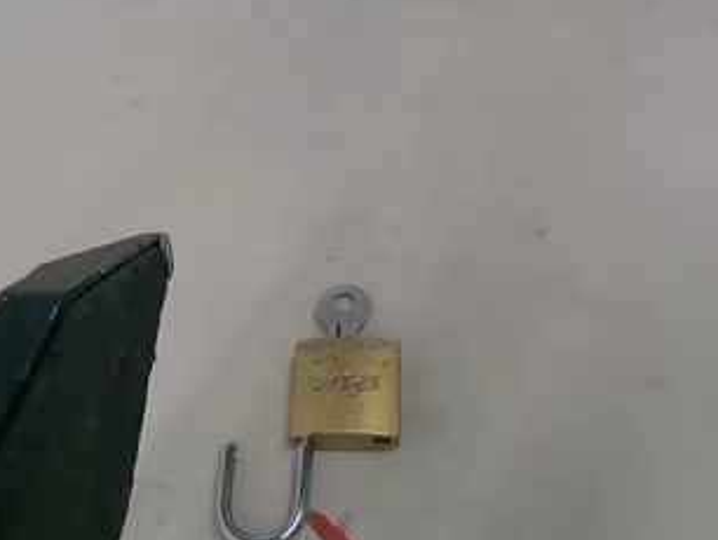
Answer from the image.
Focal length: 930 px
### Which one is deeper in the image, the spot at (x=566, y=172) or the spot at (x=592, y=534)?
spot at (x=566, y=172)

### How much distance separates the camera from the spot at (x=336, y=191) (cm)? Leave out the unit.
22.7

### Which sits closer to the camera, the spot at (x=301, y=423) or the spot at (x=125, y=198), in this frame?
spot at (x=301, y=423)

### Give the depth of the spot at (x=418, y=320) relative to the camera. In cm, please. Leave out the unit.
21.0

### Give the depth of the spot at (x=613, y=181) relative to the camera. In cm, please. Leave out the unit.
23.0

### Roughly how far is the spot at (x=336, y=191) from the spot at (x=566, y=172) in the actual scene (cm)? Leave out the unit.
5.9

